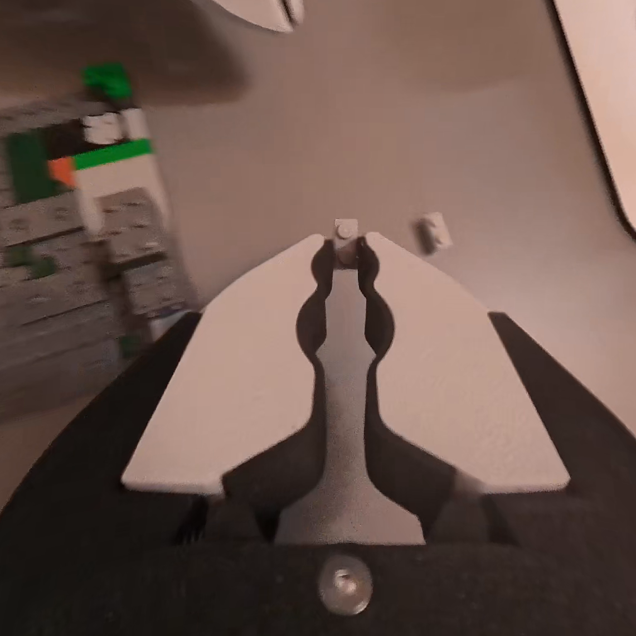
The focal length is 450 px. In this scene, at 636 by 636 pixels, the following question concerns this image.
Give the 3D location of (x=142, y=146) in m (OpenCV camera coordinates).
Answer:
(-0.075, -0.076, 0.192)

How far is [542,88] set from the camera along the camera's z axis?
0.209 meters

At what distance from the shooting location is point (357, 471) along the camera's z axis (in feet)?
0.607

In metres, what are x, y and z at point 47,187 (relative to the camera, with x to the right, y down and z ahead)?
(-0.112, -0.056, 0.189)

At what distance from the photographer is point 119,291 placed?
0.185m

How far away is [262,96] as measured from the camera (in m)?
0.203

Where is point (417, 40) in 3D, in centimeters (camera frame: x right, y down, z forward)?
(5.1, -14.2, 21.0)

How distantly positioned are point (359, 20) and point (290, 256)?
16.7 cm

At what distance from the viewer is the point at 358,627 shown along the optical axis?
5.0 cm

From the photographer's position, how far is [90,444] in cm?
7.4

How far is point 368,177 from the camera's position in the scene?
20.0 centimetres

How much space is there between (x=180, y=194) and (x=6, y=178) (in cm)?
7.1

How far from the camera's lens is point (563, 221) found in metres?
0.201

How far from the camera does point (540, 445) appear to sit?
2.72 inches
